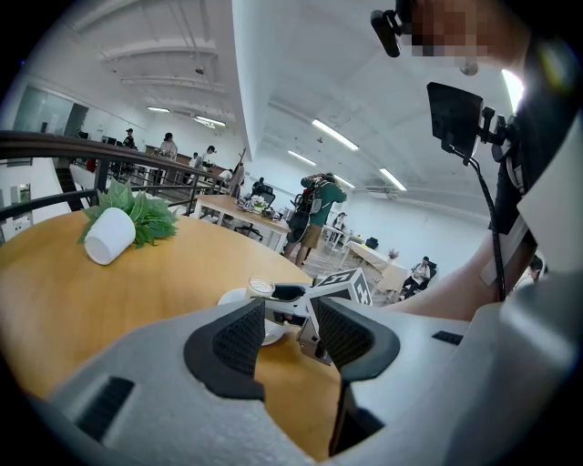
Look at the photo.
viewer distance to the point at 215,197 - 1.48 meters
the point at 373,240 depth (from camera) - 5.03 meters
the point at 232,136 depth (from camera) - 4.84 meters
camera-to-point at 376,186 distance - 4.99 meters
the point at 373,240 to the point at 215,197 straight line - 5.56 meters
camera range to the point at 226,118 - 3.91 meters
